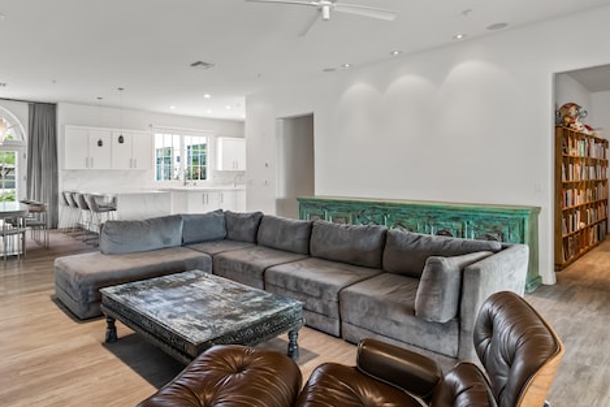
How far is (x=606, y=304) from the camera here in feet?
13.2

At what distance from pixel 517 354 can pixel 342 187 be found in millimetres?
5420

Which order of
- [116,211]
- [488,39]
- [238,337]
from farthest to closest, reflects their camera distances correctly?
[116,211]
[488,39]
[238,337]

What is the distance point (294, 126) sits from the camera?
320 inches

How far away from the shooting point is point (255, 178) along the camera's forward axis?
26.8ft

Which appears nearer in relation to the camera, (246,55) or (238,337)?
(238,337)

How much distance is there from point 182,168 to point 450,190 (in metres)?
7.97

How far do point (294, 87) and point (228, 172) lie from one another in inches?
216

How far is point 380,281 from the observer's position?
325 centimetres

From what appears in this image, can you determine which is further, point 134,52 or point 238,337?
point 134,52

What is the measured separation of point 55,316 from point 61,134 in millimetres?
6957

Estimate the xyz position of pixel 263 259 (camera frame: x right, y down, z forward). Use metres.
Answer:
(-0.42, 0.55, 3.93)

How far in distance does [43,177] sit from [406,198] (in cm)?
806

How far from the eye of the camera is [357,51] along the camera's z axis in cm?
548

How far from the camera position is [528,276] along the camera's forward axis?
179 inches

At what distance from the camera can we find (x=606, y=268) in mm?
5419

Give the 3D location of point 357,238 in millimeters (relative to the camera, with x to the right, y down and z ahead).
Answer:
(479, 320, 3774)

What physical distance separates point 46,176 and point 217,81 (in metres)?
4.97

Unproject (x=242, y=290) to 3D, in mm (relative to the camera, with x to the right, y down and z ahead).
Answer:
(-484, 657, 3014)

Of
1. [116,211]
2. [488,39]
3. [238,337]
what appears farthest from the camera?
[116,211]

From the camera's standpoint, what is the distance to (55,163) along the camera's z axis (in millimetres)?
8798

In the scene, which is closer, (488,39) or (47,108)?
(488,39)

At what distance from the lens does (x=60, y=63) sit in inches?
221
